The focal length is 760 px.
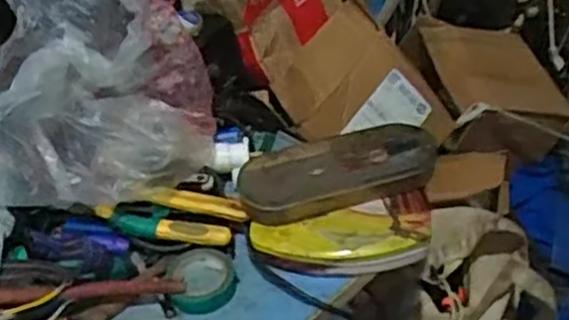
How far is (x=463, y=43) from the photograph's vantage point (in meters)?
1.136

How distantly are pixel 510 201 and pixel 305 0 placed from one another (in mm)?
411

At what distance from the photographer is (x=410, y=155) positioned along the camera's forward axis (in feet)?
2.330

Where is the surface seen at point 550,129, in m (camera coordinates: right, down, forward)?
(0.387, -0.045, 1.100)

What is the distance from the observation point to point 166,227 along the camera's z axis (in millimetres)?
705

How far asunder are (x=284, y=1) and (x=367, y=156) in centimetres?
28.7

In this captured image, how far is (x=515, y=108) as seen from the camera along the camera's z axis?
1069 millimetres

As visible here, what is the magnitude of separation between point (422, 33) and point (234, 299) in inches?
23.25

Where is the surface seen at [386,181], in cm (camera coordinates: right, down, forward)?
(9.4, 2.0, 70.1)

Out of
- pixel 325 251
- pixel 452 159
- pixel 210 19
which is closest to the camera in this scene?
pixel 325 251

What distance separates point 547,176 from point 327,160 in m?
0.554

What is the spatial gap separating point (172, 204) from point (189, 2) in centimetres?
31.0

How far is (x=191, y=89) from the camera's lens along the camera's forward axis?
2.464 ft

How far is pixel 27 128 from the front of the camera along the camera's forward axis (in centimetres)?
64.7

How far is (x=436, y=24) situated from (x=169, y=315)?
0.699 m

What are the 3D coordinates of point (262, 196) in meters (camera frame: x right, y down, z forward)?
(-0.020, 0.033, 0.685)

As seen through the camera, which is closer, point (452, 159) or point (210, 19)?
point (210, 19)

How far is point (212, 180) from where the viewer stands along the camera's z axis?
759mm

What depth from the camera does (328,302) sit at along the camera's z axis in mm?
692

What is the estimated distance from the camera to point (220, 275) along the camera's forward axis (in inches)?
27.21

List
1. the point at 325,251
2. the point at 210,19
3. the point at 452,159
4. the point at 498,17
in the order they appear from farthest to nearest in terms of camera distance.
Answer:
the point at 498,17
the point at 452,159
the point at 210,19
the point at 325,251

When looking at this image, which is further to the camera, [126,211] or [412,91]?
[412,91]

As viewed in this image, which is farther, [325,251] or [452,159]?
[452,159]
